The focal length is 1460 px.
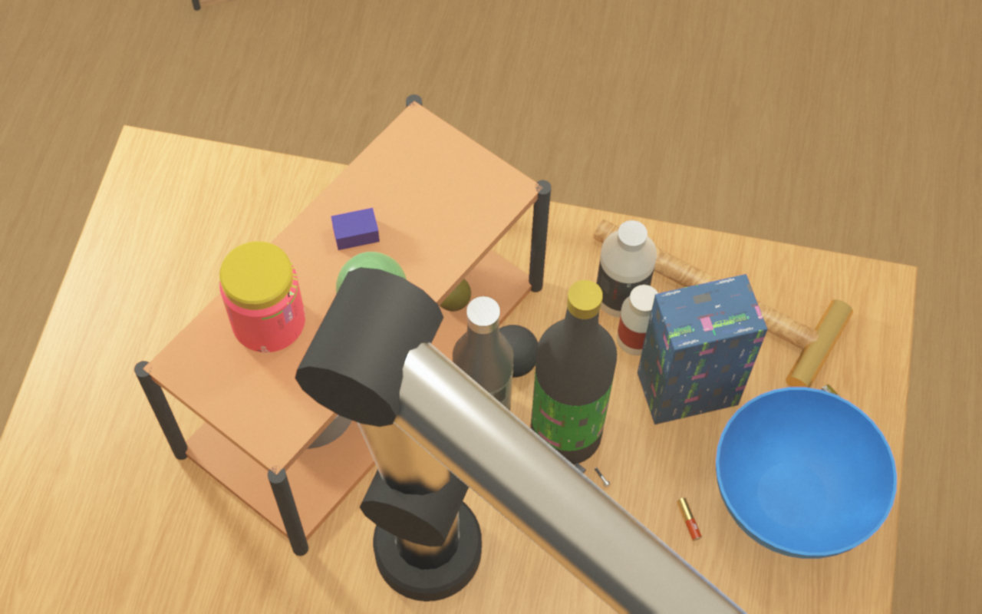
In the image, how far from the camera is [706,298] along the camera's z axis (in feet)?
4.625

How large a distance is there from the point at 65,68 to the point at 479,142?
0.801 m

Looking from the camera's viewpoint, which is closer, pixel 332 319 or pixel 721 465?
pixel 332 319

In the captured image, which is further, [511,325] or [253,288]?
[511,325]

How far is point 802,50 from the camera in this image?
2802 mm

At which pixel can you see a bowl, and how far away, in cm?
[805, 473], 151.2 cm

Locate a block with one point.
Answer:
(355, 229)

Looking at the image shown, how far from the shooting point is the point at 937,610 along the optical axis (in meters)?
2.286

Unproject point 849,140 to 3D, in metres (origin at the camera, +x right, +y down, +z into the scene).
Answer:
(0.665, -0.308, 2.704)

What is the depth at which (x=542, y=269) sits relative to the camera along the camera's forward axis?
157.3cm

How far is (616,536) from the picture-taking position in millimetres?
1068

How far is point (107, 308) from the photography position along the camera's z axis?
1.599m

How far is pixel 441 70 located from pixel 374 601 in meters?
1.516

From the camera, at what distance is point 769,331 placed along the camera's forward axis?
1.583 metres

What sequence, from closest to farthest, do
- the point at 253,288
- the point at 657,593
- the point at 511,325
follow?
the point at 657,593 < the point at 253,288 < the point at 511,325

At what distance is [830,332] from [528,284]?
0.329 m

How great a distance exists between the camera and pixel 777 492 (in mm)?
1502

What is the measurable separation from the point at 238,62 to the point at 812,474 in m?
1.633

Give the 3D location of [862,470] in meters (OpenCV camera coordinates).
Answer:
(0.379, 0.167, 1.486)
